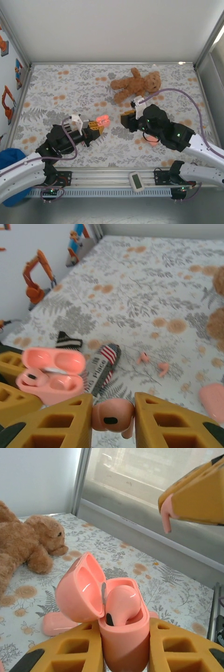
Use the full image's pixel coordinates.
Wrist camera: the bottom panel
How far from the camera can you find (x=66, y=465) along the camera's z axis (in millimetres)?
811

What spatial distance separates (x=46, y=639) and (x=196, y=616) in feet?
1.22

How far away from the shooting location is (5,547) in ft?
1.32

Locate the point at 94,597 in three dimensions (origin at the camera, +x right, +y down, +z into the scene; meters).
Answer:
(-0.007, 0.016, 0.079)

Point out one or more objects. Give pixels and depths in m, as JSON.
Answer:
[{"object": "open charging case", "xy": [121, 641], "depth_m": 0.067}]

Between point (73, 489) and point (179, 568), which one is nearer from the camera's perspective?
point (179, 568)

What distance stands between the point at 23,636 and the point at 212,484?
334mm

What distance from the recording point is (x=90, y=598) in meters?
0.08

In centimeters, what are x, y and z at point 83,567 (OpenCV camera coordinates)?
(-1.3, 0.4, 8.5)

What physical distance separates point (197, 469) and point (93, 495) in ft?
2.68

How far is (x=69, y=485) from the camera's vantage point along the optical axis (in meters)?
0.88

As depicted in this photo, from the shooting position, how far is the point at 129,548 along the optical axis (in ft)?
2.42

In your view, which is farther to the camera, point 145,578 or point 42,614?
point 145,578

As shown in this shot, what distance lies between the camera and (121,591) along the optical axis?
0.244 feet

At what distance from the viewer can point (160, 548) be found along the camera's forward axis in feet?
2.69

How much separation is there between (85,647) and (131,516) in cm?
82.2

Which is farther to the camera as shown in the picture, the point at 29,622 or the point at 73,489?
the point at 73,489

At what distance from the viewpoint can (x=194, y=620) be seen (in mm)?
460
